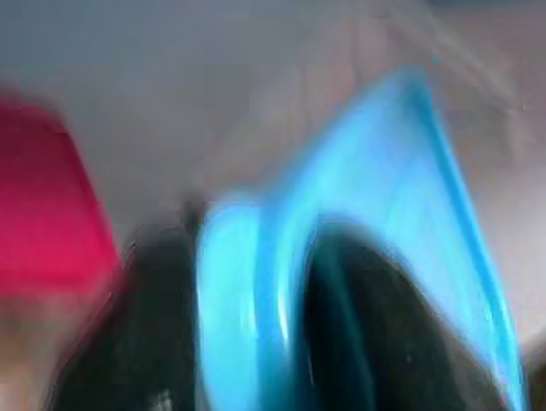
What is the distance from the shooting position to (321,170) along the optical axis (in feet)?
0.340

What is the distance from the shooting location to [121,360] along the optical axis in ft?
0.206

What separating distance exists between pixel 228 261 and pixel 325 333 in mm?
16

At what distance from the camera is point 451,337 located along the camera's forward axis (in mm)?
70

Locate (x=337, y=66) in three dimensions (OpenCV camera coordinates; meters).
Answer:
(0.039, -0.086, 0.360)

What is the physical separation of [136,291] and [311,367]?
0.026 meters

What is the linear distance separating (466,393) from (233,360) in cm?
2.7

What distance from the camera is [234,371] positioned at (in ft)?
0.243

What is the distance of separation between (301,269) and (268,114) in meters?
0.300

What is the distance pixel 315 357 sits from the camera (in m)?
0.080

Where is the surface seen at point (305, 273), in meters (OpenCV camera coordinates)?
(0.004, 0.010, 0.084)

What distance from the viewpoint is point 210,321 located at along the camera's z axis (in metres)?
0.076

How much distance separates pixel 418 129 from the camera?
18.8cm

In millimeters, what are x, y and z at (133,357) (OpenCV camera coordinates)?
(-15, 17, 63)

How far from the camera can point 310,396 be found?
0.077 m

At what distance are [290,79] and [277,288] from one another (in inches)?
11.96

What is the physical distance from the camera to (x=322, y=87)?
1.211ft

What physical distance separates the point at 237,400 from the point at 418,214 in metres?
0.114
